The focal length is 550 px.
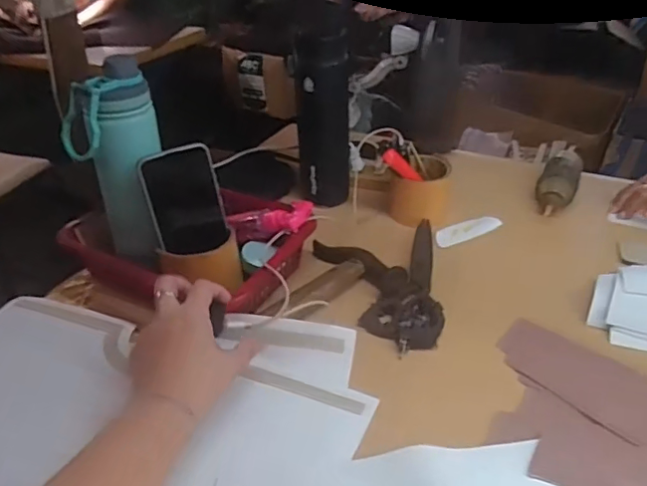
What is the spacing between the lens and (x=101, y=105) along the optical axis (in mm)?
548

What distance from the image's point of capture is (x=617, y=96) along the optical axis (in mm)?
2136

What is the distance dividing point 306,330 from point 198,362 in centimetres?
12.1

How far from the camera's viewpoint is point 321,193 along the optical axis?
0.795m

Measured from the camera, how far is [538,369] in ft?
1.776

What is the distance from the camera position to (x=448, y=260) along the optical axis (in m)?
0.686

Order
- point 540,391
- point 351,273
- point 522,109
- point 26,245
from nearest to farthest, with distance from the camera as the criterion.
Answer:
point 540,391
point 351,273
point 26,245
point 522,109

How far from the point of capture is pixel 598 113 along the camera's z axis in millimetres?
2195

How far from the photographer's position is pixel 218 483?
0.451 meters

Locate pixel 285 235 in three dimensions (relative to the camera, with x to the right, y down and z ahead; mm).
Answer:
(-43, -8, 629)

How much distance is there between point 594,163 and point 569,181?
124.6cm

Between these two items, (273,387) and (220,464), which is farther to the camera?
(273,387)

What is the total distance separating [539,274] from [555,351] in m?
0.125

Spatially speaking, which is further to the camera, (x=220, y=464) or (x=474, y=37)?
(x=474, y=37)

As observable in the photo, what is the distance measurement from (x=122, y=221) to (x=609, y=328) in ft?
1.752

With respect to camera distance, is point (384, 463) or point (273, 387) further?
point (273, 387)

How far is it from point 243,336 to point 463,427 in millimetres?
216

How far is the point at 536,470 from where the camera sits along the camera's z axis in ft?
1.470

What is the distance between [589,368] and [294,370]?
11.40 inches

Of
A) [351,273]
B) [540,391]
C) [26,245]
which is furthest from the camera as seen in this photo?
[26,245]

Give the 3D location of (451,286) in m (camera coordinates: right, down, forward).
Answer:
(0.150, 0.051, 0.649)

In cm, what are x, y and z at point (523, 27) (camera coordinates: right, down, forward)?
(89.5, -96.7, 248.6)

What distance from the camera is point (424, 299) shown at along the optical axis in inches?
24.20
